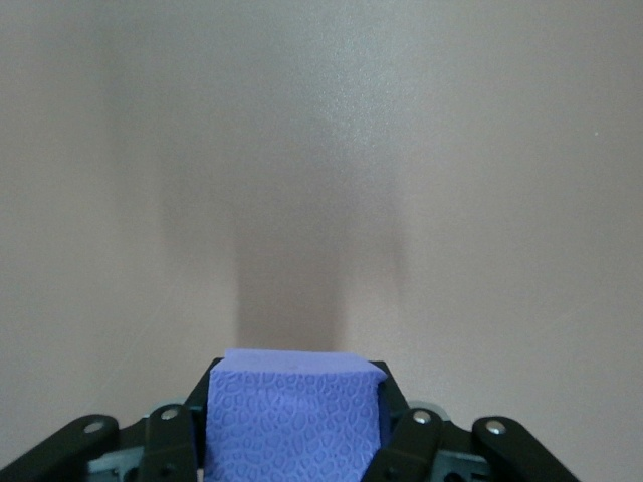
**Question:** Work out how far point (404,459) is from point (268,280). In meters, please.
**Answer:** The distance is about 0.163 metres.

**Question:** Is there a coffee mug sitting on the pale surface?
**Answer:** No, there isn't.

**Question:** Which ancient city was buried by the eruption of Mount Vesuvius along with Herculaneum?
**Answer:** Pompeii.

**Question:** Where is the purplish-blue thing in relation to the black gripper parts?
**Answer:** It is between the black gripper parts on the left and right.

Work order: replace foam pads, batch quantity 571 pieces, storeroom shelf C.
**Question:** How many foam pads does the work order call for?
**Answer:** The work order calls for 571 pieces.

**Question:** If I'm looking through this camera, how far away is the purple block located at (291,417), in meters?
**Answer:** Its depth is about 0.124 metres.

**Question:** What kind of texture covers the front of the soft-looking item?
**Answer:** A bumpy, pebble-like embossed pattern.

